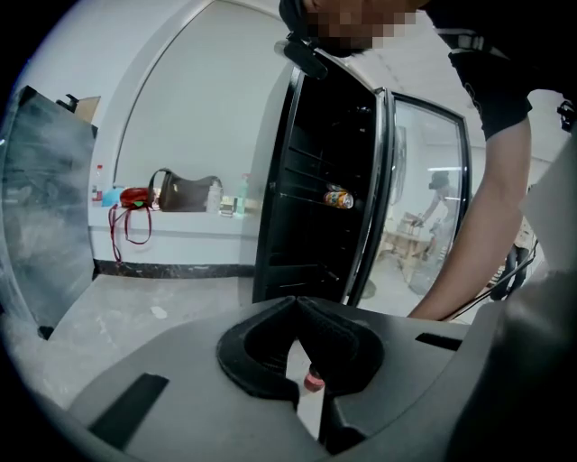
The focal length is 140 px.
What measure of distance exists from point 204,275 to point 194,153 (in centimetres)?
79.9

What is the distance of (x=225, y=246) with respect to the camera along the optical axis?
844mm

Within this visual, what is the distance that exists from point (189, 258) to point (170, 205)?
1.086 ft

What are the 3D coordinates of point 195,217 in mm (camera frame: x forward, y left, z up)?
(691, 560, 67)

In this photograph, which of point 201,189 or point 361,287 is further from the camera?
point 201,189

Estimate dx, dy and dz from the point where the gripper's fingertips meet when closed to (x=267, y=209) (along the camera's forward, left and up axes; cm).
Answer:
(17.5, 6.1, 9.6)

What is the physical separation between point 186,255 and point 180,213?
0.832 feet

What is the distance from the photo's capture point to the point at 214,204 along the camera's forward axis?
79.2cm

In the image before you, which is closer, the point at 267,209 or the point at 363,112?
the point at 267,209

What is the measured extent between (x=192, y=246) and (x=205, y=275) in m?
0.213

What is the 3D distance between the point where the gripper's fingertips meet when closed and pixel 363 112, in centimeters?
65.9

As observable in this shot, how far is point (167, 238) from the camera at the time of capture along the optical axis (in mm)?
586

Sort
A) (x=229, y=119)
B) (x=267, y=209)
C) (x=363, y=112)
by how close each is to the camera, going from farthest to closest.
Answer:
(x=229, y=119)
(x=363, y=112)
(x=267, y=209)

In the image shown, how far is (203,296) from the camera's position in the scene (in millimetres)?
589

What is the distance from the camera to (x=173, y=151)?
0.632 m

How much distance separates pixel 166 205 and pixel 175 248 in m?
0.246

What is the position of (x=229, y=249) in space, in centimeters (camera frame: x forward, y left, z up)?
(86.3, 42.1, -13.4)

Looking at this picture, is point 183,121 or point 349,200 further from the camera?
point 183,121

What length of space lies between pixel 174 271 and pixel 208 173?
652mm

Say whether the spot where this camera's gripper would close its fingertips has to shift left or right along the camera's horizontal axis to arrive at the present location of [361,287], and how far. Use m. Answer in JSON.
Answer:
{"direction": "right", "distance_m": 0.247}

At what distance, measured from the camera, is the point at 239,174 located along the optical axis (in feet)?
2.968

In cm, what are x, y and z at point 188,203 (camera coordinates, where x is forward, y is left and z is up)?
(67.0, 59.4, 15.0)

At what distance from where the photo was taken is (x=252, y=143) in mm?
891

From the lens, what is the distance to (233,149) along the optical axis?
83.5 centimetres

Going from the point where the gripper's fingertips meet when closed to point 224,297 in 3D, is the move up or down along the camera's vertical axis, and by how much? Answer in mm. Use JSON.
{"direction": "down", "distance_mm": 308}

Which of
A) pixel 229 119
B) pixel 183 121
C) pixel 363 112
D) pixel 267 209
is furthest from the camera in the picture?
pixel 229 119

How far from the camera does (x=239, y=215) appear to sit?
888mm
